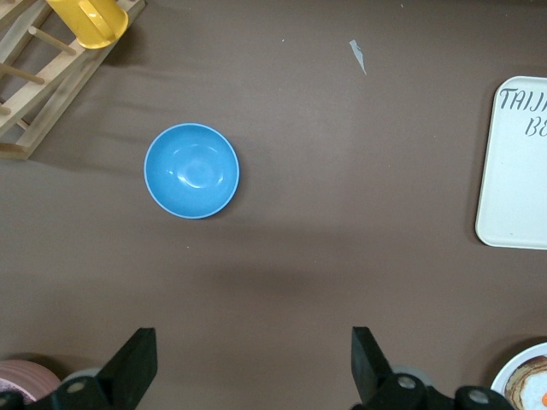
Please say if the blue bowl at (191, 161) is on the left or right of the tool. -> left
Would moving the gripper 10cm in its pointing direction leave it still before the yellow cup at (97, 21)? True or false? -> true
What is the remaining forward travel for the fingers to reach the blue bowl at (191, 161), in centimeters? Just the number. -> 34.9
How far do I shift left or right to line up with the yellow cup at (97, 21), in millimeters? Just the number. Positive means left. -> 206
